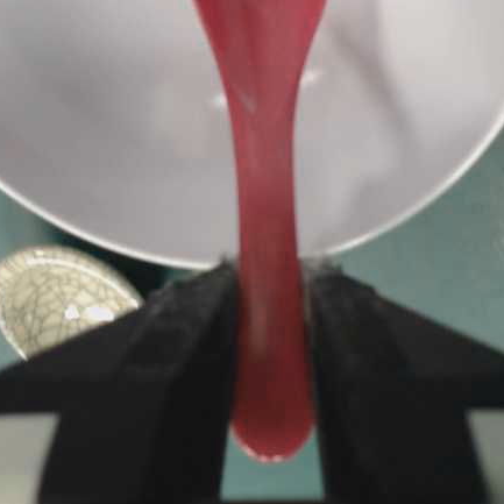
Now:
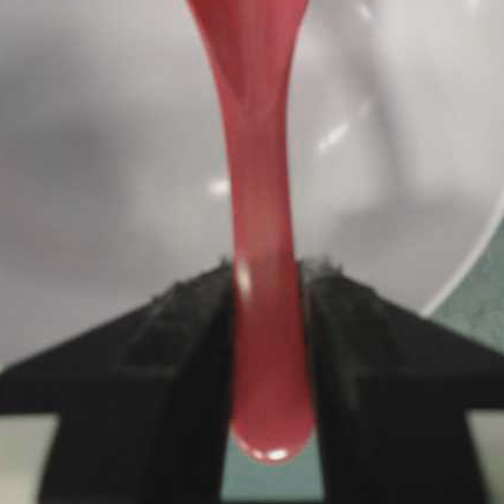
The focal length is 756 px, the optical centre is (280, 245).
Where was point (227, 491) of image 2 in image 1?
hidden
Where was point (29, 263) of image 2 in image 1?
[89, 118]
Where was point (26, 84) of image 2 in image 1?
out of view
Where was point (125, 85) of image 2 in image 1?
out of view
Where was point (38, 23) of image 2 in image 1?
out of view
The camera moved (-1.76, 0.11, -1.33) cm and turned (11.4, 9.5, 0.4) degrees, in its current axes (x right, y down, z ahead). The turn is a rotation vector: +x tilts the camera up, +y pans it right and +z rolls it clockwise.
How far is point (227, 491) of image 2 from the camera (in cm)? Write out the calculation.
Match in image 1: hidden, so can't triangulate
Depth by eye ≈ 29.9 cm
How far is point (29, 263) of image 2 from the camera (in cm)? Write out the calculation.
Match in image 1: (89, 118)
Lens distortion: small
Without the rotation = (89, 118) rotated by (-11.4, -9.5, -0.4) degrees = (-49, 269)
Parallax in x = -49 - 29 = -78 px
Pixels from centre = -49 - 280 = -329 px
Depth = (focal length × move right - pixels from centre × move ahead) / parallax = (756 × (-1.76) - (-329) × (-1.33)) / (-78) = (-1330.56 - 437.57) / (-78) = -1768.13 / (-78) = 22.7 cm
